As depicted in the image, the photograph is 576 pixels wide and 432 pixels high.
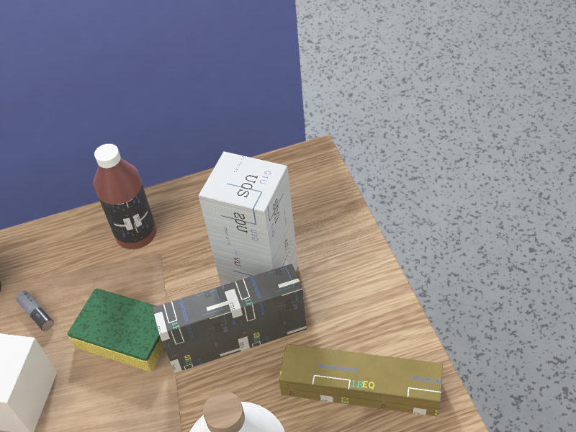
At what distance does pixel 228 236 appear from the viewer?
0.905 m

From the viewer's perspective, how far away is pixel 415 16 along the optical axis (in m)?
2.603

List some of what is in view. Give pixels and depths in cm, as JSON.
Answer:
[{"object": "sponge", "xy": [118, 330], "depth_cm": 95.0}]

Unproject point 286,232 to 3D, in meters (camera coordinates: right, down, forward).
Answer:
(-0.002, 0.021, 0.942)

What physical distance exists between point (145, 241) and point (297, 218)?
217 millimetres

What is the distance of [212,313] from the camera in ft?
2.895

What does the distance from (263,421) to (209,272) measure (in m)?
0.439

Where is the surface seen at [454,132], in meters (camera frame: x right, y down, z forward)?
(0.491, -0.247, 2.244)

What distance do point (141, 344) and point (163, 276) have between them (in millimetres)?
131

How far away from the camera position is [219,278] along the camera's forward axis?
38.95 inches

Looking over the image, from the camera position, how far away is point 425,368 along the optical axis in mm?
881

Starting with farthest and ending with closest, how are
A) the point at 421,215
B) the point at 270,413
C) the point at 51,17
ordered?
the point at 421,215, the point at 51,17, the point at 270,413

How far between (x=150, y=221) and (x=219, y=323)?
0.234 metres

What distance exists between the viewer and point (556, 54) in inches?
95.63

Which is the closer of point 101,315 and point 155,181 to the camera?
point 101,315

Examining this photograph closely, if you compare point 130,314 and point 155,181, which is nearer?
point 130,314

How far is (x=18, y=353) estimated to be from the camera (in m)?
0.877

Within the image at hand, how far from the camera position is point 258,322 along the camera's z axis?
921 millimetres
